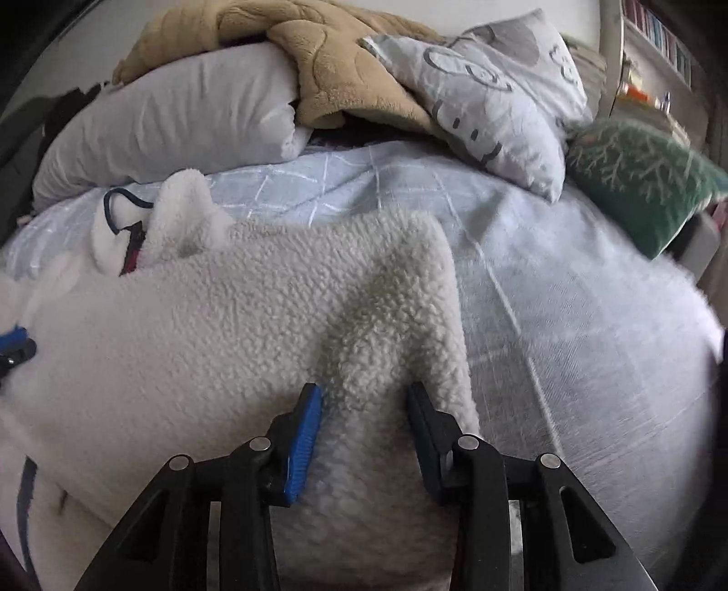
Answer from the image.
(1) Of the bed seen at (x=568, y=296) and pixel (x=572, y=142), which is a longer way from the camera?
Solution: pixel (x=572, y=142)
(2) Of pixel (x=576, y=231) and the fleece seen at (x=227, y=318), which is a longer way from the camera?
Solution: pixel (x=576, y=231)
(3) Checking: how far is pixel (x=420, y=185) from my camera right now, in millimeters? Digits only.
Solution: 266
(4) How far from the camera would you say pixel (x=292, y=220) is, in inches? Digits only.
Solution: 9.1
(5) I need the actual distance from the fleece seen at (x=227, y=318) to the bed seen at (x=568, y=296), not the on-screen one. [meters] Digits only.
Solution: 0.200
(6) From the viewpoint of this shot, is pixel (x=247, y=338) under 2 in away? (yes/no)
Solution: no
